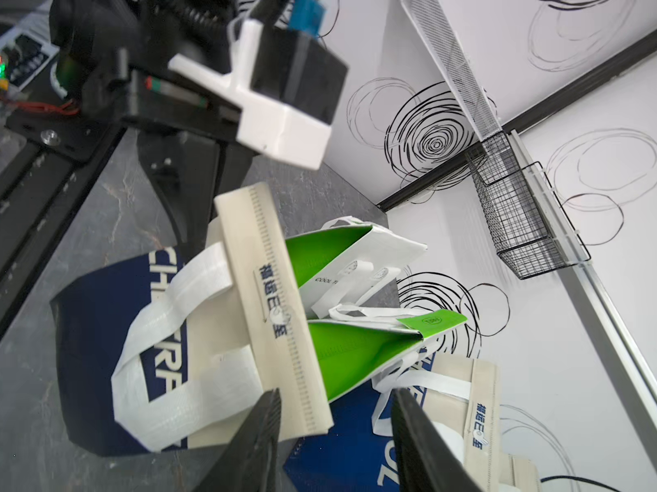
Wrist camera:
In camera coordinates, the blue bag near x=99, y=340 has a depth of 191 millimeters.
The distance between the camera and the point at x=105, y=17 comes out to 281 millimeters.
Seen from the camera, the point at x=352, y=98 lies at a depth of 705 millimeters.
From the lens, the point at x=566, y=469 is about 484 millimeters away.
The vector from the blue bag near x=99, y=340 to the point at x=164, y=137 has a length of 136 millimeters.
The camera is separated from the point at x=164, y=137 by 159 millimeters.
